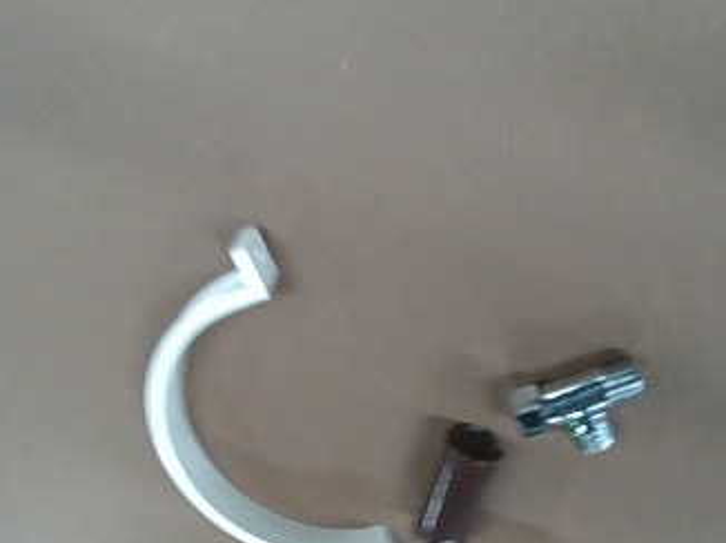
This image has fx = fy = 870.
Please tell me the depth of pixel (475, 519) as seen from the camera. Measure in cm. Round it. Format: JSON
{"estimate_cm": 44}
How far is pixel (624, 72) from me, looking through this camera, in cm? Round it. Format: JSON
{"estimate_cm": 35}
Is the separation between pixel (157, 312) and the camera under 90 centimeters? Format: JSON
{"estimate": true}
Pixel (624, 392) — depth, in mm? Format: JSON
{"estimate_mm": 383}
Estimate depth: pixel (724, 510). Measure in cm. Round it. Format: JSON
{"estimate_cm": 41}
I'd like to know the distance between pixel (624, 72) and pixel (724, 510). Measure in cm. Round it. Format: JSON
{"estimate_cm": 22}
